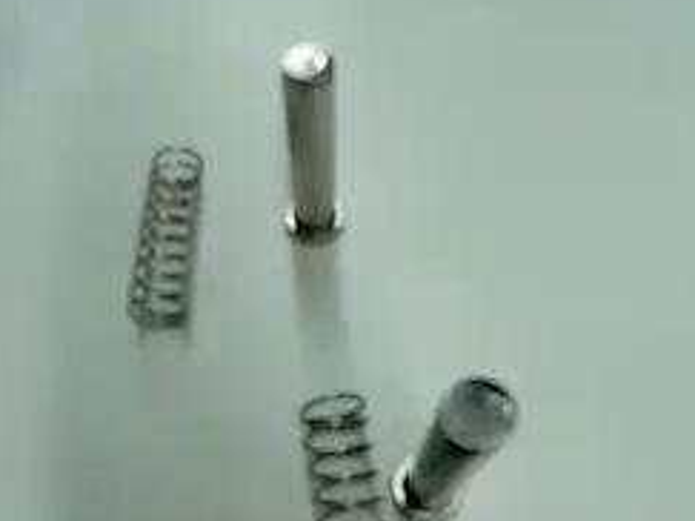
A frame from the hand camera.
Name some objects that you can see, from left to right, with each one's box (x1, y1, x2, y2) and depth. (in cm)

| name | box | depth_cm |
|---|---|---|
| silver metal pin | [280, 43, 343, 243] | 11.8 |
| silver metal pin | [392, 378, 518, 521] | 8.3 |

